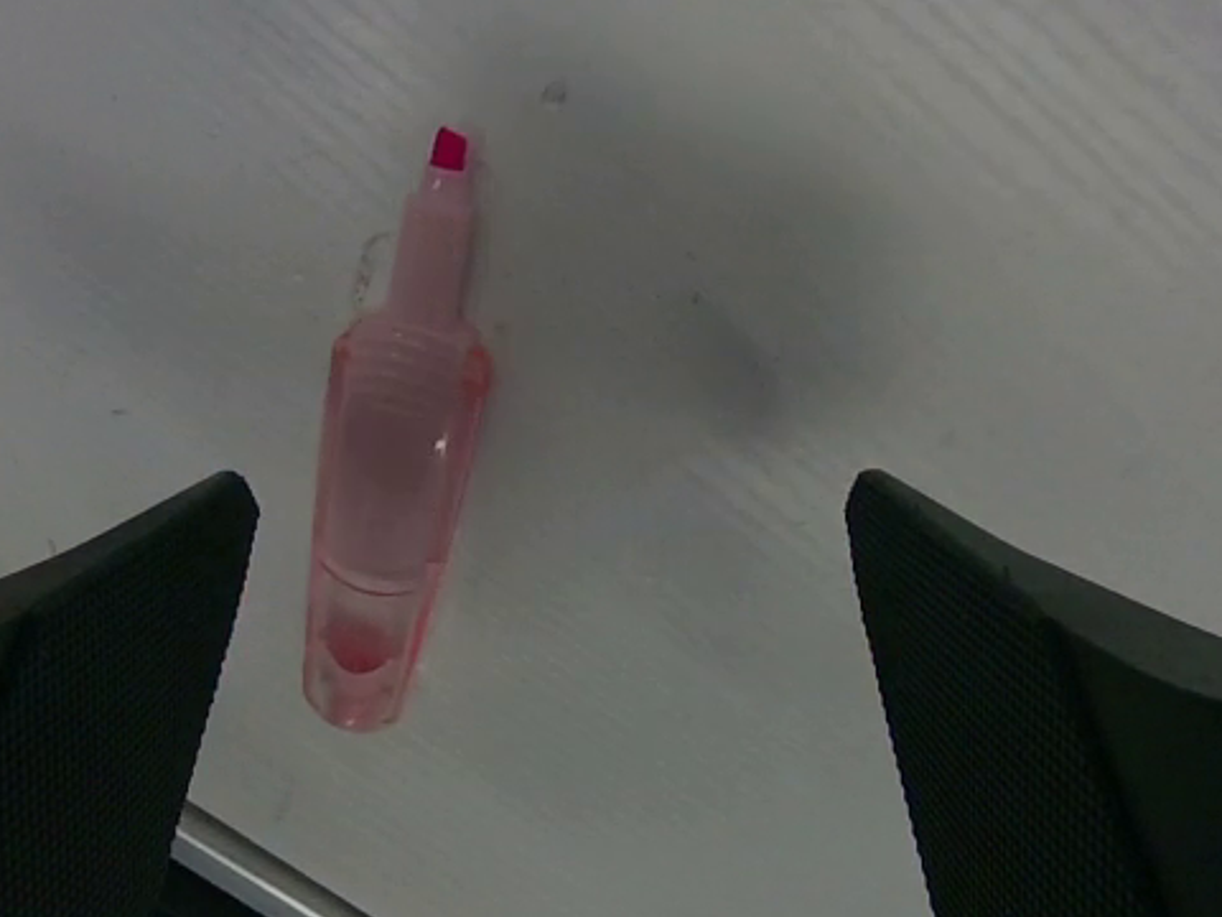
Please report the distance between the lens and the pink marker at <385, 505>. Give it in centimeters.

17.8 centimeters.

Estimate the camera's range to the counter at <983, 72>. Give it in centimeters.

15.2 centimeters.

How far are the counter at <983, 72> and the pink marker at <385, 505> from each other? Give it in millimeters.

123 millimeters.

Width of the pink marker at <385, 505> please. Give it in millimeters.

28 millimeters.

